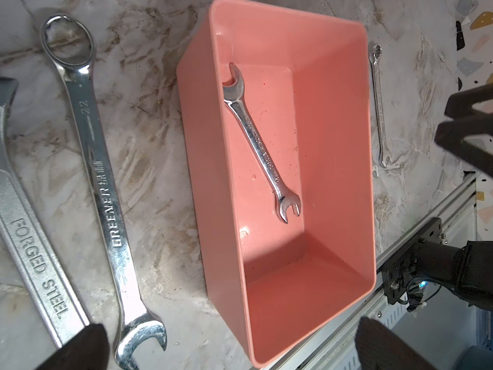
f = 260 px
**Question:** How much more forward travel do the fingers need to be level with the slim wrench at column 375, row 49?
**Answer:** 14.1 in

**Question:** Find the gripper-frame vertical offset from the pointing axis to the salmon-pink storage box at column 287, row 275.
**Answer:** 5.0 in down

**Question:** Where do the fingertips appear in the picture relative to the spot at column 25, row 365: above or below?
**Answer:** above

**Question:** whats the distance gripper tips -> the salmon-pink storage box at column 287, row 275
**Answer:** 8.3 in

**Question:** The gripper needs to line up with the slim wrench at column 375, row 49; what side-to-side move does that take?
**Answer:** 8.2 in right

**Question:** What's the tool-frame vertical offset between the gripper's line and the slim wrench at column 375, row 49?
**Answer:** 3.2 in up

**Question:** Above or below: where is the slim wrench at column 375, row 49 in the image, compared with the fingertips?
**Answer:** above

